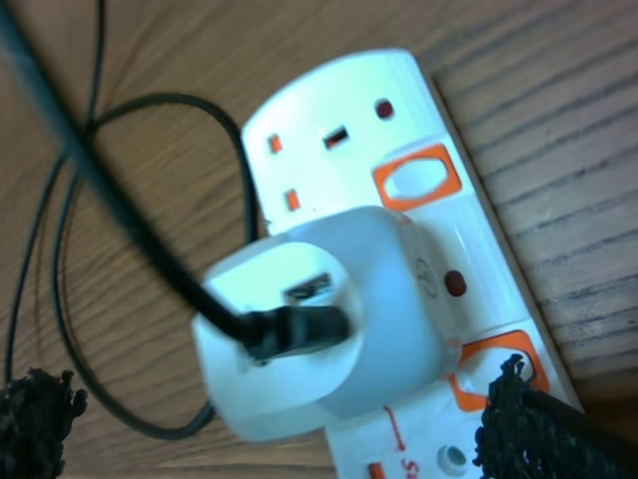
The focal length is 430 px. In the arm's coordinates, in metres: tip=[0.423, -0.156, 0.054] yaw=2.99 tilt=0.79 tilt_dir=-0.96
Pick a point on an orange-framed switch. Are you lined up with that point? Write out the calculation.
Orange-framed switch: pixel (418, 180)
Spot straight below the gripper: (291, 391)
Error right in the picture ~ 0.019 m
Error up in the picture ~ 0.054 m
Picture right, in the arm's axes = (cos(yaw), sin(yaw)) = (cos(2.99), sin(2.99)) = (-0.989, 0.151)
Picture up, in the arm's axes = (-sin(yaw), cos(yaw)) = (-0.151, -0.989)
Move = error right * picture right + error up * picture up = 0.019 * (-0.989, 0.151) + 0.054 * (-0.151, -0.989) = (-0.027, -0.051) m
Goal = tip + move = (0.423, -0.156) + (-0.027, -0.051) = (0.396, -0.207) m
Length of the move = sqrt((-0.027)**2 + (-0.051)**2) = 0.058 m
Lined up (within 0.02 m)? 0.058 >= 0.02, so no
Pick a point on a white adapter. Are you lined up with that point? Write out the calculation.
White adapter: pixel (398, 313)
Spot straight below the gripper: (291, 391)
Error right in the picture ~ 0.024 m
Error up in the picture ~ 0.019 m
Picture right, in the arm's axes = (cos(yaw), sin(yaw)) = (cos(2.99), sin(2.99)) = (-0.989, 0.151)
Picture up, in the arm's axes = (-sin(yaw), cos(yaw)) = (-0.151, -0.989)
Move = error right * picture right + error up * picture up = 0.024 * (-0.989, 0.151) + 0.019 * (-0.151, -0.989) = (-0.027, -0.015) m
Goal = tip + move = (0.423, -0.156) + (-0.027, -0.015) = (0.396, -0.171) m
Length of the move = sqrt((-0.027)**2 + (-0.015)**2) = 0.031 m
Lined up (within 0.02 m)? 0.031 >= 0.02, so no
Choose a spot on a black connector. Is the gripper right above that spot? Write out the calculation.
Black connector: pixel (298, 326)
Spot straight below the gripper: (291, 391)
Error right in the picture ~ 0.014 m
Error up in the picture ~ 0.017 m
Picture right, in the arm's axes = (cos(yaw), sin(yaw)) = (cos(2.99), sin(2.99)) = (-0.989, 0.151)
Picture up, in the arm's axes = (-sin(yaw), cos(yaw)) = (-0.151, -0.989)
Move = error right * picture right + error up * picture up = 0.014 * (-0.989, 0.151) + 0.017 * (-0.151, -0.989) = (-0.016, -0.015) m
Goal = tip + move = (0.423, -0.156) + (-0.016, -0.015) = (0.407, -0.171) m
Length of the move = sqrt((-0.016)**2 + (-0.015)**2) = 0.022 m
Lined up (within 0.02 m)? 0.022 >= 0.02, so no
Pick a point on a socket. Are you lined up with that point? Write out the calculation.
Socket: pixel (391, 121)
Spot straight below the gripper: (291, 391)
Error right in the picture ~ 0.012 m
Error up in the picture ~ 0.073 m
Picture right, in the arm's axes = (cos(yaw), sin(yaw)) = (cos(2.99), sin(2.99)) = (-0.989, 0.151)
Picture up, in the arm's axes = (-sin(yaw), cos(yaw)) = (-0.151, -0.989)
Move = error right * picture right + error up * picture up = 0.012 * (-0.989, 0.151) + 0.073 * (-0.151, -0.989) = (-0.023, -0.070) m
Goal = tip + move = (0.423, -0.156) + (-0.023, -0.070) = (0.400, -0.226) m
Length of the move = sqrt((-0.023)**2 + (-0.070)**2) = 0.074 m
Lined up (within 0.02 m)? 0.074 >= 0.02, so no
